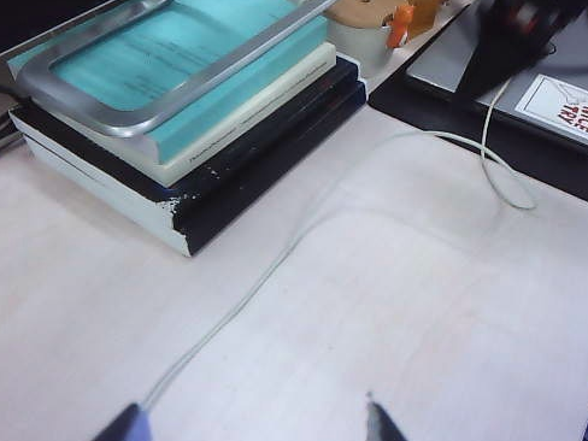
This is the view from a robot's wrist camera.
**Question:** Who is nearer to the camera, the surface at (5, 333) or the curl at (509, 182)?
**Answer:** the surface at (5, 333)

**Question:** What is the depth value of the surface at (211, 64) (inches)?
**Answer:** 19.1 in

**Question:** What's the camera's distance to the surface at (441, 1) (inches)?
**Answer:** 29.2 in

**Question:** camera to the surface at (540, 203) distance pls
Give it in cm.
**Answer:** 53.1 cm

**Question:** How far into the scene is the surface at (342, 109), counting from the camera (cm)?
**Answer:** 58.8 cm

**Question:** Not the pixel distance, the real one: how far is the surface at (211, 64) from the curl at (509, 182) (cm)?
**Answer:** 31.4 cm

